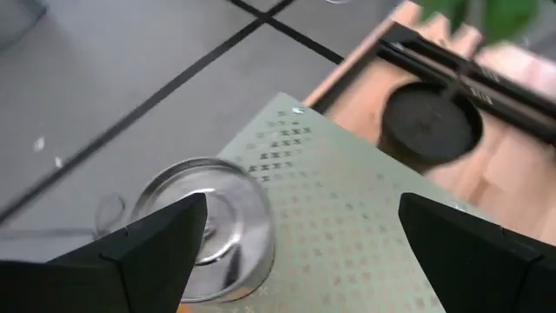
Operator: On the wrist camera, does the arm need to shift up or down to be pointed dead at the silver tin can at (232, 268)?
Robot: Down.
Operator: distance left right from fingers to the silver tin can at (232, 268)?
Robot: Left 3.2 cm.
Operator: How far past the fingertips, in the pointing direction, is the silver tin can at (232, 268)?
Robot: 0.8 cm.
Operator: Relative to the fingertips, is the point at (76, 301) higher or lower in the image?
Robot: Lower.
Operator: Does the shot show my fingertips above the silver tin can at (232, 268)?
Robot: Yes.
